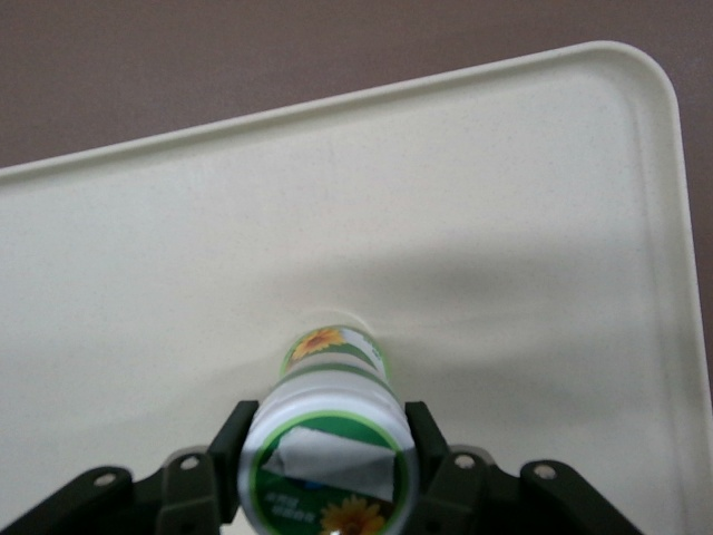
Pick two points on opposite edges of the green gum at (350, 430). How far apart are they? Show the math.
True span ≈ 4.6 cm
Edge pixels: (247, 430), (410, 430)
Span in pixels = 410 − 247 = 163 px
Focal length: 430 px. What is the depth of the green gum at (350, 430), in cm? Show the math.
Depth = focal length × true span / span in pixels = 430 × 4.6 / 163 = 12.1 cm
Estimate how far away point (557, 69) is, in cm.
19.1
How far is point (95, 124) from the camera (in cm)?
19.5
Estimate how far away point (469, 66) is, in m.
0.192
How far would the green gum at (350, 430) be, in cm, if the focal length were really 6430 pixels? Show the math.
Depth = focal length × true span / span in pixels = 6430 × 4.6 / 163 = 181.5 cm
